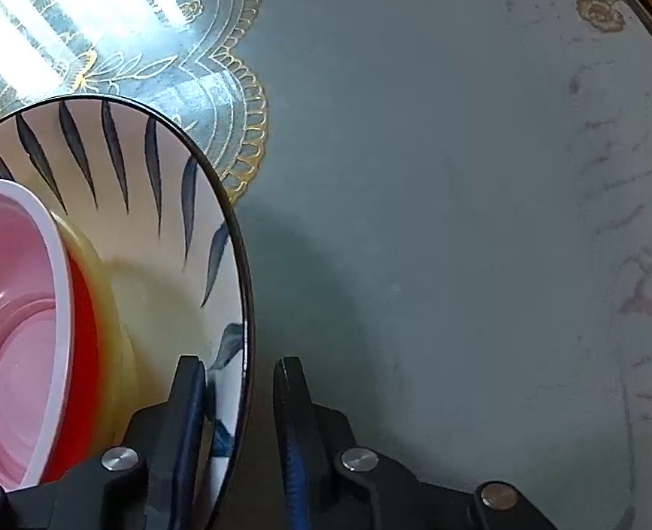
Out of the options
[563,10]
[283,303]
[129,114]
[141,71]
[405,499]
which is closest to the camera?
[405,499]

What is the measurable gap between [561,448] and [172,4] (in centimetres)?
29.1

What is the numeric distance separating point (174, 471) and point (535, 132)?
16.4cm

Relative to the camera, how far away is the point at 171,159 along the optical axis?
129mm

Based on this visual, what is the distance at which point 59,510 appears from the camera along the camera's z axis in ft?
0.187

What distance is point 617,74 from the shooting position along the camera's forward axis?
16.3 centimetres

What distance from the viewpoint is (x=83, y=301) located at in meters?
0.101

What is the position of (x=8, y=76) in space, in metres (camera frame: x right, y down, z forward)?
(-0.223, -0.137, 0.253)

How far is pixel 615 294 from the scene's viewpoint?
0.444ft

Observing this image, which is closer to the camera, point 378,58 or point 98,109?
point 98,109

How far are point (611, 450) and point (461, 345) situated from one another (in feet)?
0.210

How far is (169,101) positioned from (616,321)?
211mm

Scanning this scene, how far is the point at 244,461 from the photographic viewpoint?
13.9cm

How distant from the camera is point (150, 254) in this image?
0.150m

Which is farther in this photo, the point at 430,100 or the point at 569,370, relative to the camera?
the point at 430,100

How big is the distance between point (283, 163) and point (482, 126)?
0.080m

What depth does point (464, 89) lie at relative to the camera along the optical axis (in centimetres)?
17.4

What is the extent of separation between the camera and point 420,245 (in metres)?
0.155

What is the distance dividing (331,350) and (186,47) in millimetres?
174

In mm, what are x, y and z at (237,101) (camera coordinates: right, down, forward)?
(-38, -73, 194)

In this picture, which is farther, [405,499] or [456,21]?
[456,21]

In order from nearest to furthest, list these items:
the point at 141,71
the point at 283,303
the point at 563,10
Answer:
the point at 283,303 < the point at 563,10 < the point at 141,71

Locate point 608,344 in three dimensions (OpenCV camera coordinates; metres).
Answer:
(0.095, 0.026, 0.130)
